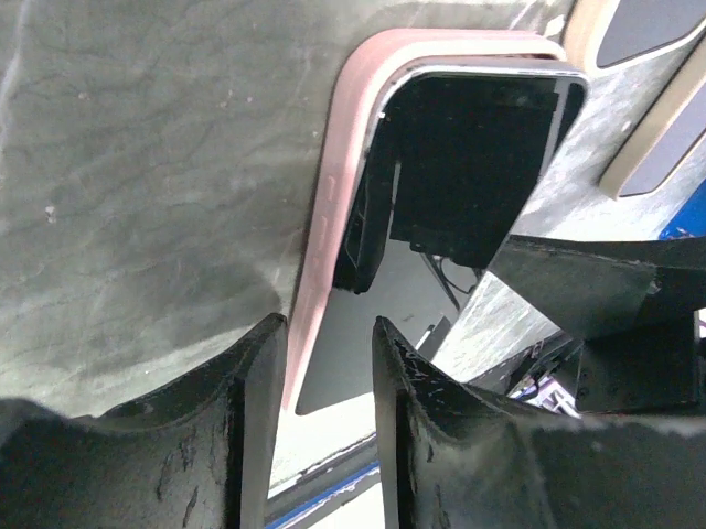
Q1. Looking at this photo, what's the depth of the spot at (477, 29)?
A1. About 12.3cm

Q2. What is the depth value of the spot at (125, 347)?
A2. About 12.2cm

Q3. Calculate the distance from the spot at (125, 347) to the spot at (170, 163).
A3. About 5.5cm

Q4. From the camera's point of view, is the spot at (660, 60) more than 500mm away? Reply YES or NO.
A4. NO

